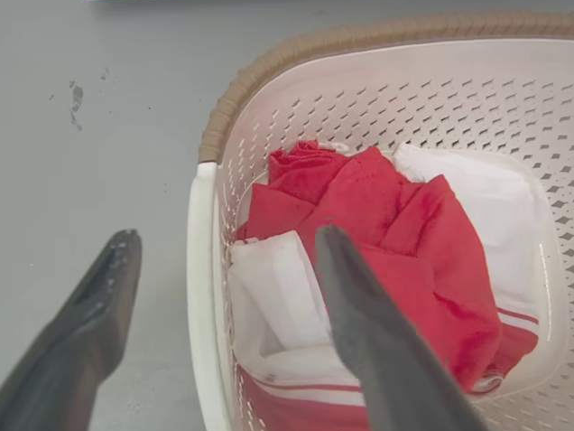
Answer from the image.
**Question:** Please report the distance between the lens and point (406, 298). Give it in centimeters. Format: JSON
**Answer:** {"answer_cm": 24.2}

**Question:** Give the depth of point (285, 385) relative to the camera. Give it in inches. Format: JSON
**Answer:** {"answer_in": 10.2}

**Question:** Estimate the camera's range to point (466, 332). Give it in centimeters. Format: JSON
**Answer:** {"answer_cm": 27.2}

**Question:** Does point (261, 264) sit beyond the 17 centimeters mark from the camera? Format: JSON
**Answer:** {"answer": true}

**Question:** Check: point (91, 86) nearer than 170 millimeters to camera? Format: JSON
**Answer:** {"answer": false}

